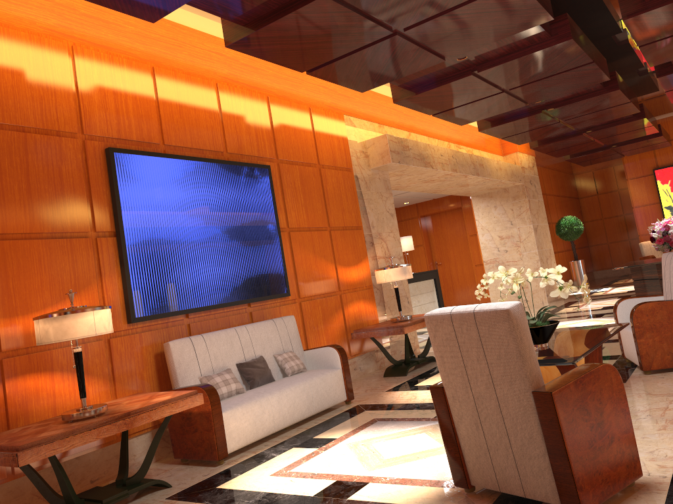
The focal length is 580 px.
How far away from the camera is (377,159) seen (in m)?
8.34

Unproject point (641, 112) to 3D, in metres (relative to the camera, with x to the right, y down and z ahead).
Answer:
(5.67, -2.17, 10.85)

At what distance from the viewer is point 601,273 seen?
61.7ft

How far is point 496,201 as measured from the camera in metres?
13.6

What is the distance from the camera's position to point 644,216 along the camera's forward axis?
633 inches

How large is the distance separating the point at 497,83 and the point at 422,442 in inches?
187

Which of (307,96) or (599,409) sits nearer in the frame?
(599,409)

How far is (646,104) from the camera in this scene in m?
13.7

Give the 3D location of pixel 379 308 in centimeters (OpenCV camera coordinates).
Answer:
(58, 108, 789)

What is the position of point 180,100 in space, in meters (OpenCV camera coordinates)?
(-1.50, -1.23, 5.59)

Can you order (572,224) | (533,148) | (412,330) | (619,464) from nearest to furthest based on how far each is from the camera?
(619,464)
(412,330)
(533,148)
(572,224)

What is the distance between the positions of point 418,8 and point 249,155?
95.8 inches

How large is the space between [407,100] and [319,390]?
3.78 meters

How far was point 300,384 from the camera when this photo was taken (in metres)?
5.13

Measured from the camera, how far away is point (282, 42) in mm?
4993

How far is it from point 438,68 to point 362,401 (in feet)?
12.2

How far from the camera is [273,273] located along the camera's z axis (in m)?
6.12

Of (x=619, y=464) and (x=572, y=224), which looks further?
(x=572, y=224)

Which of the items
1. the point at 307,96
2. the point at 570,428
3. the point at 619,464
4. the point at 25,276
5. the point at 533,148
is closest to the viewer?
the point at 570,428

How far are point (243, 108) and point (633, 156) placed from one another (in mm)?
13586

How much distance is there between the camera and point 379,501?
3089 millimetres

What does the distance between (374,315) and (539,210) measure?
25.3 feet

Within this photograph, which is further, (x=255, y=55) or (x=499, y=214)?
(x=499, y=214)
